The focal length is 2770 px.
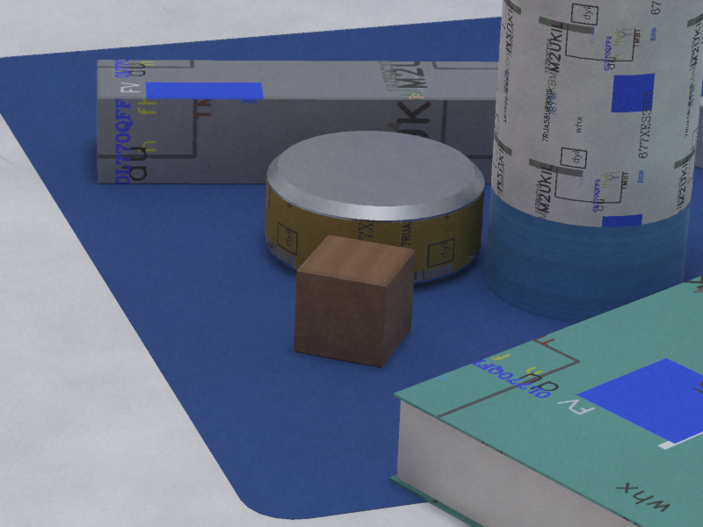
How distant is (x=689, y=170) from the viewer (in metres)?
1.033

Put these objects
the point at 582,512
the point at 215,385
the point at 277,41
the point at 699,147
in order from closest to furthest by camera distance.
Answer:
the point at 582,512 → the point at 215,385 → the point at 699,147 → the point at 277,41

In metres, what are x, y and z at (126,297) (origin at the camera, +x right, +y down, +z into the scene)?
(-0.085, 0.013, 1.042)

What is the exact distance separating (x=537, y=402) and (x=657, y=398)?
4.1cm

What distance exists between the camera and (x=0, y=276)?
105.6 cm

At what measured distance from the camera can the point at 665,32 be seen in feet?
3.257

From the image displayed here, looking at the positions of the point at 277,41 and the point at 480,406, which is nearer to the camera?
the point at 480,406

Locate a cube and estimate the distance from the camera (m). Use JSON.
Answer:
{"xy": [354, 300], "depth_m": 0.987}

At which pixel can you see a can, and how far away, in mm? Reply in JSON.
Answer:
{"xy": [377, 199], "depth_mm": 1047}

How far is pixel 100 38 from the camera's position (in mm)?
1302

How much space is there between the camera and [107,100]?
1125 millimetres

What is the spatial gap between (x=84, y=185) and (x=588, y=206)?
9.14 inches

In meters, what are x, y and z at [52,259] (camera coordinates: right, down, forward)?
(-0.116, -0.002, 1.072)

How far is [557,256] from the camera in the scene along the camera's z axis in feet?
3.369

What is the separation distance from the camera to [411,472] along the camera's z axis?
0.913 meters

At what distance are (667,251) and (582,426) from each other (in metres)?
0.163

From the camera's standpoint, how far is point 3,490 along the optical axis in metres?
0.905

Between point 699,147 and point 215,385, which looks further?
point 699,147

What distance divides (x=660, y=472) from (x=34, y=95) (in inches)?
18.04
